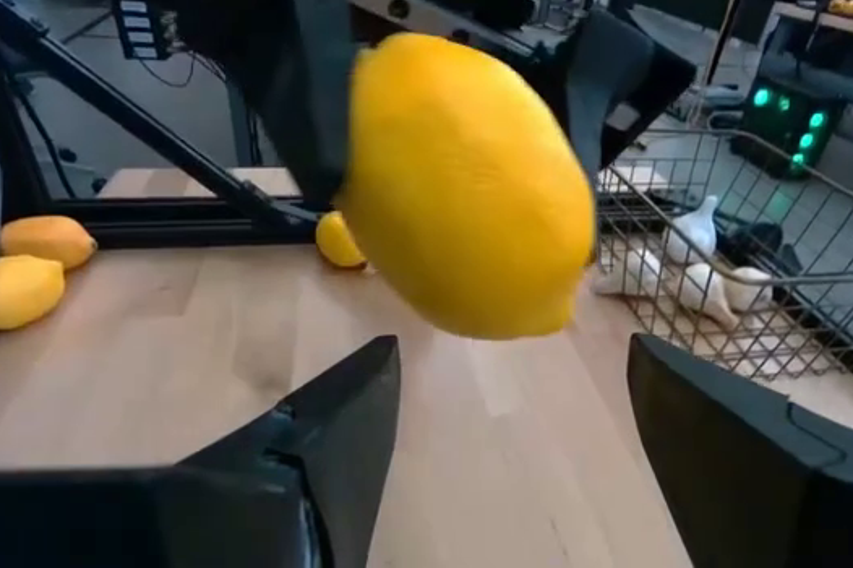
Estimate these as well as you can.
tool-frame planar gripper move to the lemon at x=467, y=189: 1 centimetre left and 4 centimetres up
